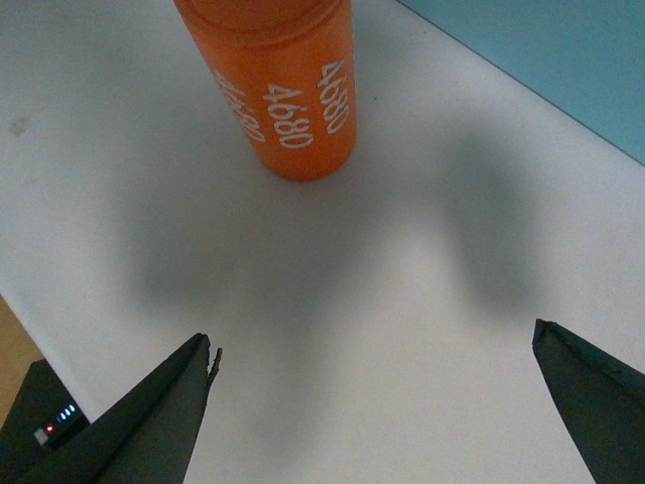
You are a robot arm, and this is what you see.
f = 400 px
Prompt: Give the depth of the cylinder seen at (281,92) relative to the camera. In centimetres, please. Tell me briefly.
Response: I'd estimate 11.6 cm.

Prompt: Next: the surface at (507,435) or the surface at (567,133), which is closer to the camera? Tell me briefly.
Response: The surface at (507,435) is nearer the lens.

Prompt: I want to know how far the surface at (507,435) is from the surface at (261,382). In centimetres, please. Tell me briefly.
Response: ~9.3 cm

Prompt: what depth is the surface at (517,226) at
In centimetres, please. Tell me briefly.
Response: Estimated at 16.3 cm.

